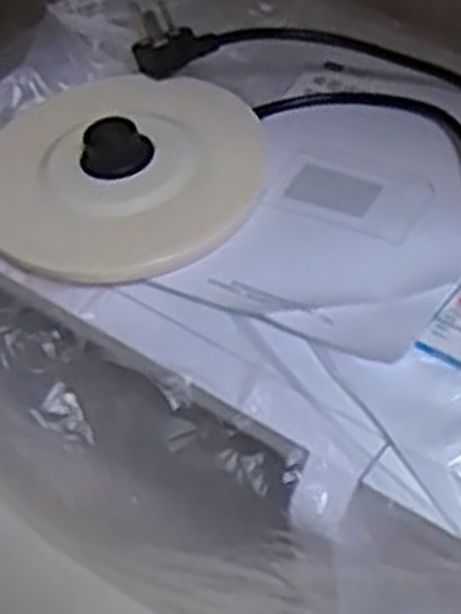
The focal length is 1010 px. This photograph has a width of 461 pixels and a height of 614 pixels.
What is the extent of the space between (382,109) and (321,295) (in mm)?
140

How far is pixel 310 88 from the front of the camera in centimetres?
58.5

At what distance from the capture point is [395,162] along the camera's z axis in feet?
1.74

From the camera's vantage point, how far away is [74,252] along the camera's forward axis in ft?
1.62

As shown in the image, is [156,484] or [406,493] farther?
[156,484]

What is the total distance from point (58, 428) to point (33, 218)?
107 millimetres

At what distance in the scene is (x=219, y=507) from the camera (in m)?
0.45

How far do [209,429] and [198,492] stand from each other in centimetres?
2.9

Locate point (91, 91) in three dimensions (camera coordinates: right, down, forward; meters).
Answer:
(-0.075, -0.117, 0.576)

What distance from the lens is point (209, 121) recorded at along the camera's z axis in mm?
546

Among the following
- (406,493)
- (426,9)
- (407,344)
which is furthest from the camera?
(426,9)

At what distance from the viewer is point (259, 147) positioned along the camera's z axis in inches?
21.17

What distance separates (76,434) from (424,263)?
0.606 feet

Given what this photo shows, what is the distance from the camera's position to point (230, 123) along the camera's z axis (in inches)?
21.31

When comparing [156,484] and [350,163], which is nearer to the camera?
[156,484]

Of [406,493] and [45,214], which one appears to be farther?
[45,214]

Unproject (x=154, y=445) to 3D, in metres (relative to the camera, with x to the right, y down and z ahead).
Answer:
(-0.034, 0.062, 0.453)

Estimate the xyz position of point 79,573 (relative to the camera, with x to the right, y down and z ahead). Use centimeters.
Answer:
(-9.9, 17.6, 66.3)

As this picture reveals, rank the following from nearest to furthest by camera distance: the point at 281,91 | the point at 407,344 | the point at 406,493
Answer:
the point at 406,493 → the point at 407,344 → the point at 281,91

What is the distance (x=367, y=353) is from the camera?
0.45m

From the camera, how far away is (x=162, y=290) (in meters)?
0.49

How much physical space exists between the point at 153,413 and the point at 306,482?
78mm

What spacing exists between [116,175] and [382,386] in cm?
17.6
